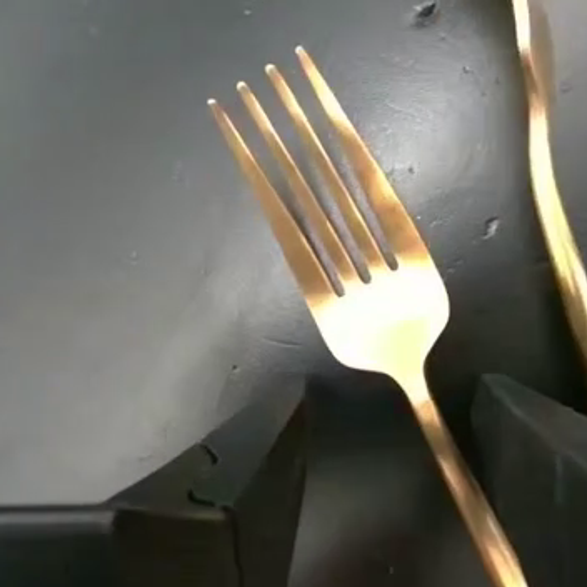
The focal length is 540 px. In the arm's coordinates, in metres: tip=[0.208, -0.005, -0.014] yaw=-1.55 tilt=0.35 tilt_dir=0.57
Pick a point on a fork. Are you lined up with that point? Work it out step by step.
Fork: at (379, 314)
Going straight down, the gripper lands at: (395, 399)
Error right in the image ≈ -0.003 m
Error up in the image ≈ 0.018 m
Image right, in the arm's axes = (cos(yaw), sin(yaw)) = (cos(-1.55), sin(-1.55)) = (0.021, -1.000)
Image up, in the arm's axes = (-sin(yaw), cos(yaw)) = (1.000, 0.021)
Move = error right * image right + error up * image up = -0.003 * (0.021, -1.000) + 0.018 * (1.000, 0.021) = (0.018, 0.003) m
New position = tip + move = (0.208, -0.005) + (0.018, 0.003) = (0.226, -0.002) m
Distance to move = sqrt(0.018^2 + 0.003^2) = 0.018 m
Lined up (within 0.02 m)? 0.018 < 0.02, so yes
